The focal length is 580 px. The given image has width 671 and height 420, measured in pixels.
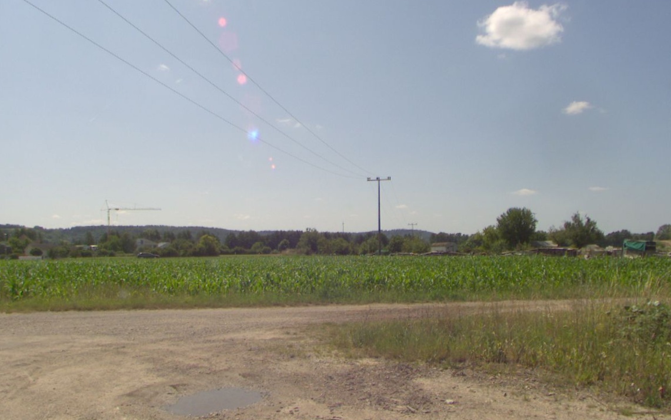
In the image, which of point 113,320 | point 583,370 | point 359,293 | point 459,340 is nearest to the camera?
point 583,370

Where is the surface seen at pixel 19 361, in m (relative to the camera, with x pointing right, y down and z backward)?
(-4.47, 2.05, -7.80)

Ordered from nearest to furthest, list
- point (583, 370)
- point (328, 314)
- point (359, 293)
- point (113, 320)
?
point (583, 370) < point (113, 320) < point (328, 314) < point (359, 293)

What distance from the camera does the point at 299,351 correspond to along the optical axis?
8.65 m

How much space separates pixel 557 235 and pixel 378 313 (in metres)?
71.7

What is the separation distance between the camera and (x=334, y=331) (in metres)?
10.4

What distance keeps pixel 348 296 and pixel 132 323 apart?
648 cm

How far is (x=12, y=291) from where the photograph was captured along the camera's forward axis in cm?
1801

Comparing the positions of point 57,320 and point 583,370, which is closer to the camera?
point 583,370

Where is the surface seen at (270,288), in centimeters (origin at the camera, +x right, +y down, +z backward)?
(-190, 220, -1653)

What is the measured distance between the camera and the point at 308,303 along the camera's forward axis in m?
15.4

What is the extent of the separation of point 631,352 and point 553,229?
249ft

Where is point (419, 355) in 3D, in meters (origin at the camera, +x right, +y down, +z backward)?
(1.14, 1.92, -7.89)

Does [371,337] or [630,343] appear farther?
[371,337]

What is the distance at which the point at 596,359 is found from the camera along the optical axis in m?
6.74

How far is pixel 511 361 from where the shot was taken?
289 inches

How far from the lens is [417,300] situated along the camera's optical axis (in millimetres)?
15986

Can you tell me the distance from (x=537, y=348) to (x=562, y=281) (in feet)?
41.1

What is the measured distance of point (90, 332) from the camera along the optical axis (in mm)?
10620

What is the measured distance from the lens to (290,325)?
38.9 ft

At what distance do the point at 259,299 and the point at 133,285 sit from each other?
6048 millimetres

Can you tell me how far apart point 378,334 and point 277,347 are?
1.61 meters

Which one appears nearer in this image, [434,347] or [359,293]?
[434,347]
